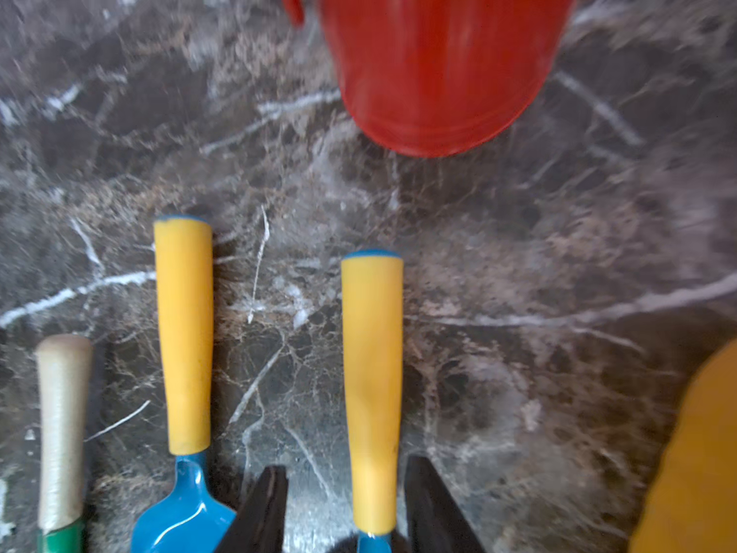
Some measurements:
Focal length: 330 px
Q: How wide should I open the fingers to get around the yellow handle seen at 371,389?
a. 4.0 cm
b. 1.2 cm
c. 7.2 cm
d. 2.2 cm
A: d. 2.2 cm
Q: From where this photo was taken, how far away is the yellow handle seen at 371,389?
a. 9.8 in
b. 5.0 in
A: b. 5.0 in
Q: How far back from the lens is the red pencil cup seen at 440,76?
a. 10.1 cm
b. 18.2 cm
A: a. 10.1 cm
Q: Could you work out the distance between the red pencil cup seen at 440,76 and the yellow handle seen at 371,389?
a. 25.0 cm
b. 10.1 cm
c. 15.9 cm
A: b. 10.1 cm
